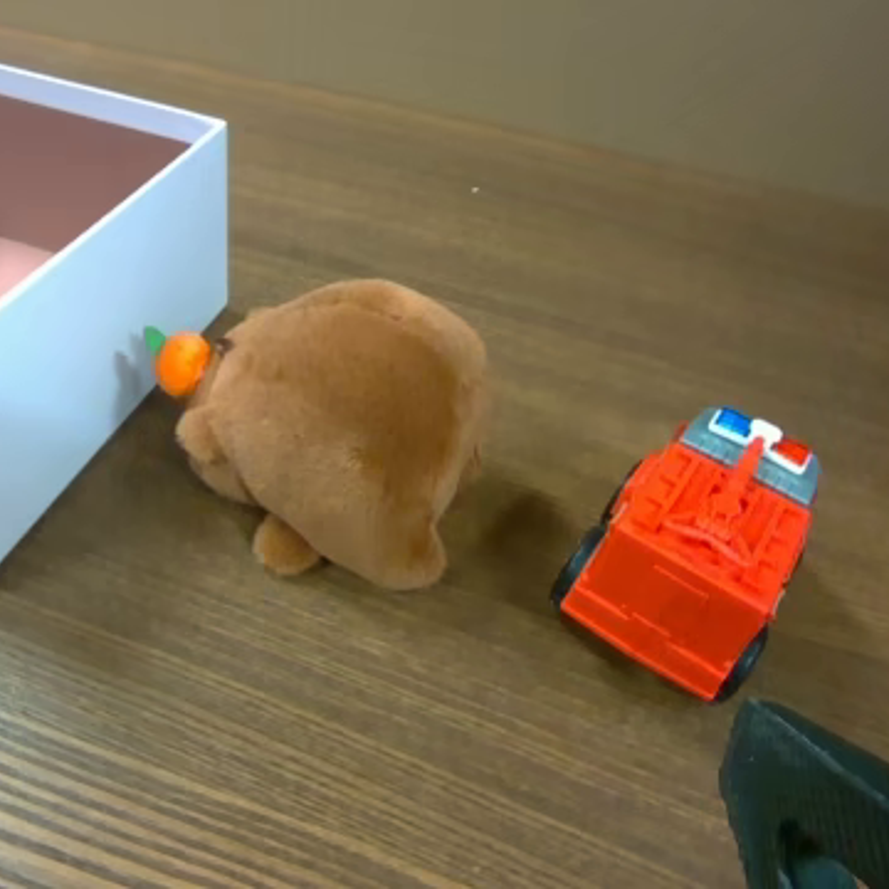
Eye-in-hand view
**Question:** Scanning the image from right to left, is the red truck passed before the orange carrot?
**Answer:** yes

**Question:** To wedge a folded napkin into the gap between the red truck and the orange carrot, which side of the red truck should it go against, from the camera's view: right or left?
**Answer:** left

